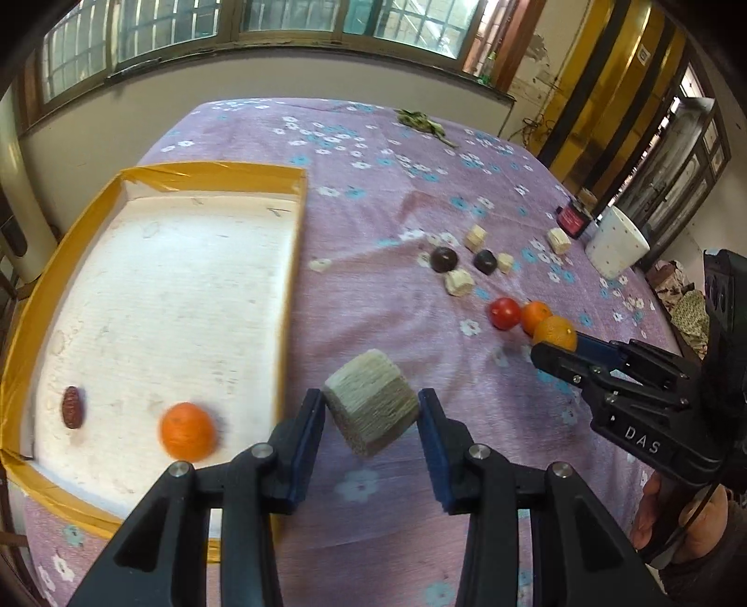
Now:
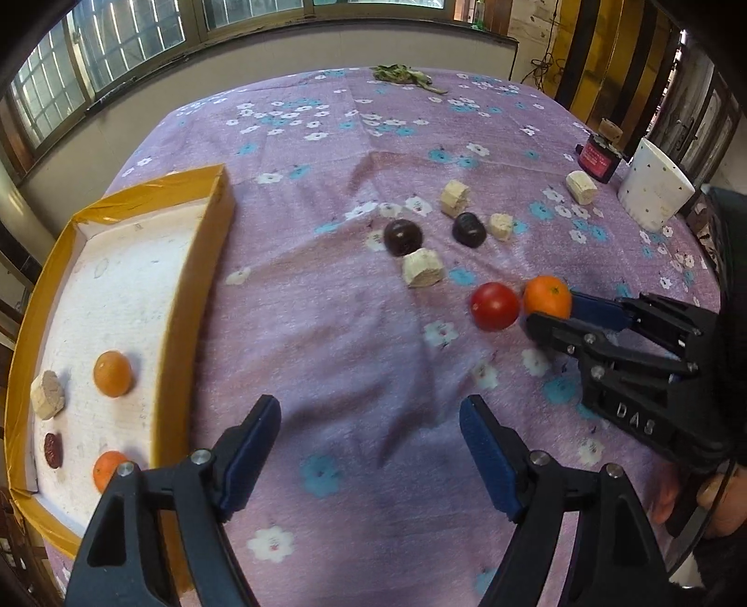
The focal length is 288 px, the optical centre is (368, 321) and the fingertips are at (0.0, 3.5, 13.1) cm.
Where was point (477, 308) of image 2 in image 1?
[496, 312]
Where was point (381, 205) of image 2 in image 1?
[427, 234]
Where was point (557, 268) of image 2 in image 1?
[540, 297]
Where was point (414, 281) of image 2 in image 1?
[456, 290]
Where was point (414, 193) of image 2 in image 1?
[445, 229]
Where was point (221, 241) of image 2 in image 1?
[300, 234]
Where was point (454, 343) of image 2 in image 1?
[479, 335]
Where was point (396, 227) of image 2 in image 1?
[441, 251]
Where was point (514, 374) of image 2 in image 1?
[518, 360]
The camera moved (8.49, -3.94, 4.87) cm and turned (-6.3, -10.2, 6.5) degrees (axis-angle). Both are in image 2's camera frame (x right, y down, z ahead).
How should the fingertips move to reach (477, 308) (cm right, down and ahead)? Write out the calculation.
Same point in image 1: (496, 312)
Lens distortion: too large to triangulate
Depth by eye ≈ 15.9 cm
Right of the camera ≈ 6.3 cm
Down from the camera ≈ -0.7 cm
Offset = (right, down, depth) - fingertips = (6.3, -0.7, 15.9) - (0.0, 3.5, 13.1) = (6.3, -4.2, 2.8) cm
Between the fingers? no
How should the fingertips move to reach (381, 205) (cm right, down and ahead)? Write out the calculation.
Same point in image 1: (427, 234)
Lens distortion: small
Corrected for the turn = (427, 234) rotated by (6.3, 10.2, -6.5) degrees = (473, 182)
Parallax in x = 473 - 381 = 92 px
Pixels from centre = 473 - 368 = 105 px
Depth = (focal length * move right - pixels from centre * move ahead) / parallax = (288 * 8.49 - 105 * 4.87) / 92 = (2445.12 - 511.35) / 92 = 1933.77 / 92 = 21.0 cm
Right of the camera ≈ 1.0 cm
Down from the camera ≈ -9.1 cm
Offset = (right, down, depth) - fingertips = (1.0, -9.1, 21.0) - (0.0, 3.5, 13.1) = (1.0, -12.6, 7.9) cm
Between the fingers? no
